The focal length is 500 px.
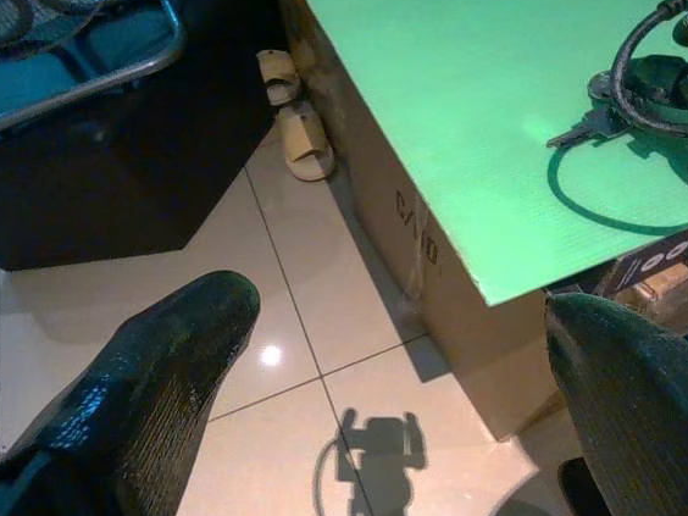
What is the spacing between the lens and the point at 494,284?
0.855 feet

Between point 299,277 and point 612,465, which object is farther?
point 299,277

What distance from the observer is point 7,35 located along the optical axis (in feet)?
2.554

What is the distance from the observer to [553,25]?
1.188 ft

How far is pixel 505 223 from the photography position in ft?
0.914

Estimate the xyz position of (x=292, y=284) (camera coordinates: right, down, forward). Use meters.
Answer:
(-0.094, 0.052, 0.902)

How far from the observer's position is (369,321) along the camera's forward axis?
2.808 ft

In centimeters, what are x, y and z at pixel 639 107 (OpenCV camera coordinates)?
(16.4, -8.3, 26.9)

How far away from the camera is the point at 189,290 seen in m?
0.089

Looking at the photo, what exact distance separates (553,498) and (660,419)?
2.485 ft

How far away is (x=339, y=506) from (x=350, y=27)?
64.6cm

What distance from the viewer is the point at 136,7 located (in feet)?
2.685

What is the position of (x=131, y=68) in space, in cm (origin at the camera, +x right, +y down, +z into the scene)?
(-31.0, -27.6, 71.9)

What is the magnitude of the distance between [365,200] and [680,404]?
767mm

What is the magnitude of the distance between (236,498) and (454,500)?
1.075 ft

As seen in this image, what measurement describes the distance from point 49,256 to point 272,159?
1.532 ft

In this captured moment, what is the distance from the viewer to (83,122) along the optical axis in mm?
706

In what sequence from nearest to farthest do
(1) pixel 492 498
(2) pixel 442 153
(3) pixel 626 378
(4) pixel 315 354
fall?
(3) pixel 626 378 < (2) pixel 442 153 < (1) pixel 492 498 < (4) pixel 315 354

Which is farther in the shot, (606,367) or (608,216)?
(608,216)

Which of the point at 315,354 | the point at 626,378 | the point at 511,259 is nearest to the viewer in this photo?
the point at 626,378

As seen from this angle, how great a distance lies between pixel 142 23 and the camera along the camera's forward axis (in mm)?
795

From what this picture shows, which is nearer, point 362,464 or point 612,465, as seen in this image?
point 612,465

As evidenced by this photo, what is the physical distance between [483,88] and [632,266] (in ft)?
0.491
